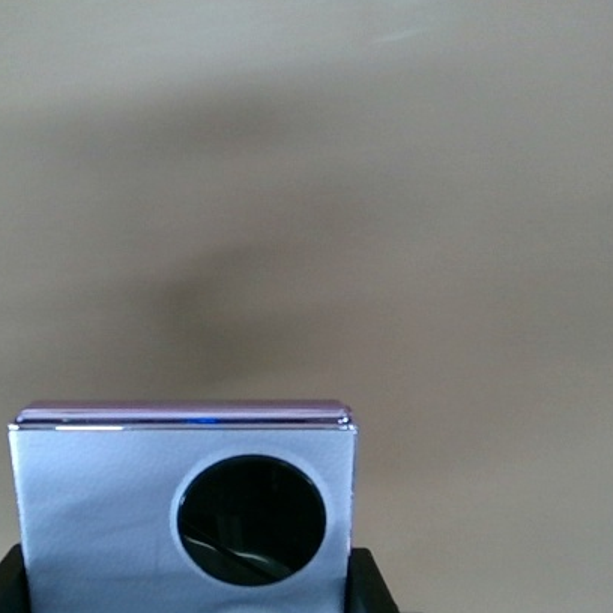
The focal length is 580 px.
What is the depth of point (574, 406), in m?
0.354
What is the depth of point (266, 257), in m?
0.307
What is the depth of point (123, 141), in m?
0.279
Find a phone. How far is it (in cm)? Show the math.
Position in the image: (185, 526)
Edge pixels: (23, 550), (349, 550)
Size in the image = 349 - 23 = 326 px
True size ≈ 7.4 cm
Depth = focal length * true size / size in the image = 580 * 7.4 / 326 = 13.2 cm
